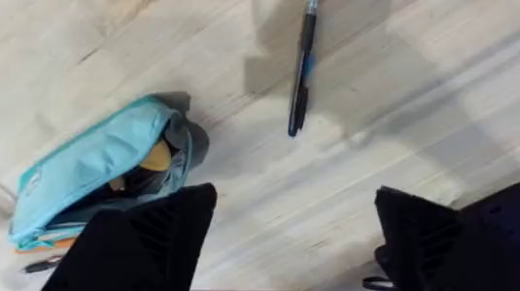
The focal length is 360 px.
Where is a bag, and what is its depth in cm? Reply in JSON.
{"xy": [103, 165], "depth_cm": 33.2}
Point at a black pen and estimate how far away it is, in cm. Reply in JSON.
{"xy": [302, 68], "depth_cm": 36.7}
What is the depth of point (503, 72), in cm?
37.1
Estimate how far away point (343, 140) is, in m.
0.406
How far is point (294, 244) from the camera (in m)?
0.470
